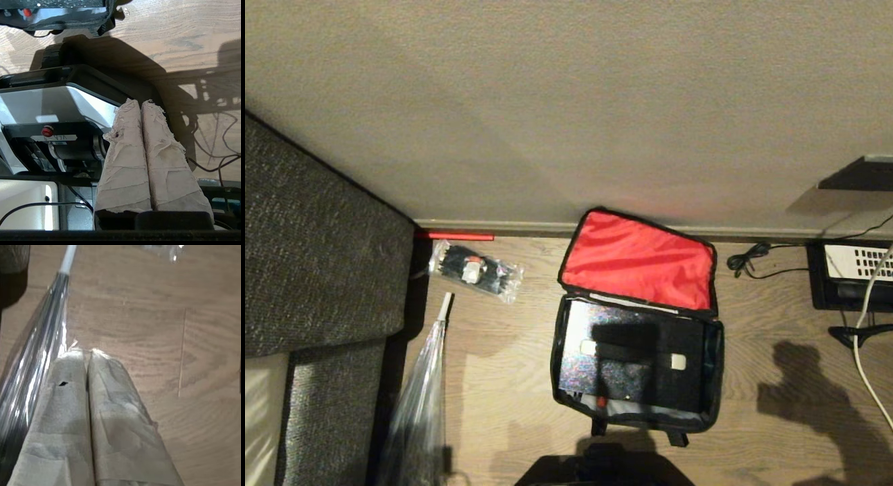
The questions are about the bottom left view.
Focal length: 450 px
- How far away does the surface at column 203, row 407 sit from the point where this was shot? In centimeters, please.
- roughly 66.9 cm
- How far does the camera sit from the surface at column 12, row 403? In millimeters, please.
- roughly 604 mm
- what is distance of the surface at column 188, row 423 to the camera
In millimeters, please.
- roughly 663 mm
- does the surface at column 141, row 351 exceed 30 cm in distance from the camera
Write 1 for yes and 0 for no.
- 1
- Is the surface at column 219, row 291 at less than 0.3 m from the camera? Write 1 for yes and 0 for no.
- 0
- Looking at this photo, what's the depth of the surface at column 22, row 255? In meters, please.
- roughly 0.489 m
